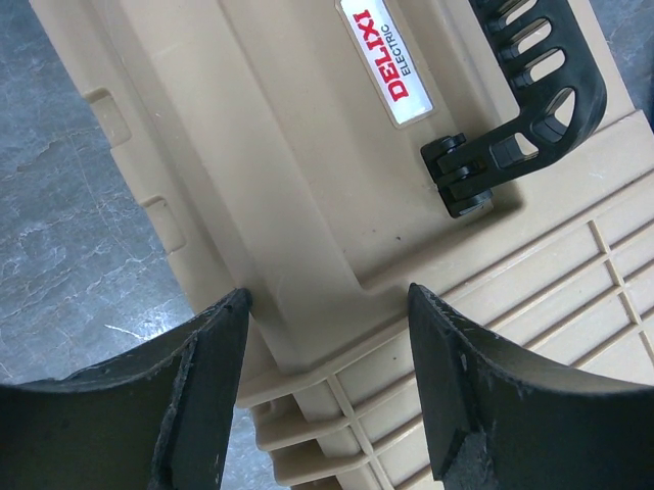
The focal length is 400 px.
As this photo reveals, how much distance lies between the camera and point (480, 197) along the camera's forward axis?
0.169m

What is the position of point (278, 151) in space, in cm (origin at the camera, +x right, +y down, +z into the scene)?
(-2.0, -3.4, 14.4)

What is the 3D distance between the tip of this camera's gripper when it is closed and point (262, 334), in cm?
3.1

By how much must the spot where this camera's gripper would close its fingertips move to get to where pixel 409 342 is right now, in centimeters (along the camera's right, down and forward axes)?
(3.1, 1.8, 0.6)

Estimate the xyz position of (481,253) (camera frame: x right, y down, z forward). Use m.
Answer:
(0.062, 0.003, 0.166)

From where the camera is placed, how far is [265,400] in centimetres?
14.8

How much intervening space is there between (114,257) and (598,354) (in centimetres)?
33.7

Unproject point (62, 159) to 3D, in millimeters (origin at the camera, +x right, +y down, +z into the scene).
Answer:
(-220, -70, 323)

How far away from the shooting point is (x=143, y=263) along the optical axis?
0.333 m

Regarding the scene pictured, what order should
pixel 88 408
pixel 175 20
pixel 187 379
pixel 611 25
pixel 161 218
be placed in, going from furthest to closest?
pixel 611 25 > pixel 161 218 > pixel 175 20 > pixel 187 379 > pixel 88 408

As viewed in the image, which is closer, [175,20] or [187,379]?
[187,379]

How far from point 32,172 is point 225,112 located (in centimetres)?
27.0

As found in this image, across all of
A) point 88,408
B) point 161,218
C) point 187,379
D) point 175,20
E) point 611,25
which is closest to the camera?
point 88,408

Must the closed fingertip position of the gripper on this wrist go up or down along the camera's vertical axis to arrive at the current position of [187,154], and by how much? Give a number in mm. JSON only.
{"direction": "up", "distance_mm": 52}

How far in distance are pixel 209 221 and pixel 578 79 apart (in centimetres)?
13.1

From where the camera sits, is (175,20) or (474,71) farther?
(474,71)

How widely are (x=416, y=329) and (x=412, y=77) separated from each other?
114mm

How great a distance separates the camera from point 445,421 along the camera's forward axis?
10.2 cm

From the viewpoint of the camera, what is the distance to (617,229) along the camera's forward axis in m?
0.185

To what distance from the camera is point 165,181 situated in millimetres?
158

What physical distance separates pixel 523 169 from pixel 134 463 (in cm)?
14.5

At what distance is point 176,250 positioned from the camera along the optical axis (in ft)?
0.535

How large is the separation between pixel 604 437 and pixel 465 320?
0.207 feet

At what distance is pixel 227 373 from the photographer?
11.8 centimetres

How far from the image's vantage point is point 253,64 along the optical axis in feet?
0.529

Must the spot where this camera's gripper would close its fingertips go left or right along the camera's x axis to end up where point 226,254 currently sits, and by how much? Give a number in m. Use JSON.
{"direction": "left", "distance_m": 0.037}

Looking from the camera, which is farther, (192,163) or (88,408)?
(192,163)
